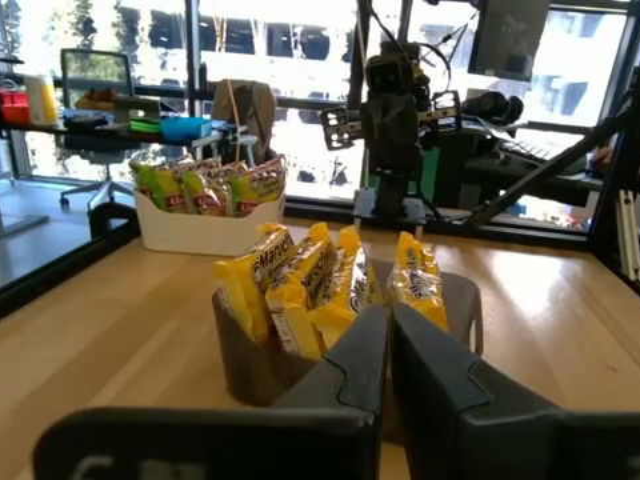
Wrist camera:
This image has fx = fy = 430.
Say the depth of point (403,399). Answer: 0.086 m.
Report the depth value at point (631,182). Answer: 0.658 m.
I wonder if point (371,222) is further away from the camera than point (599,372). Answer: Yes.
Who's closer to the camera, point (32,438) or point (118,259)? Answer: Point (32,438).
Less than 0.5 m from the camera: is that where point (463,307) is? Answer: Yes.
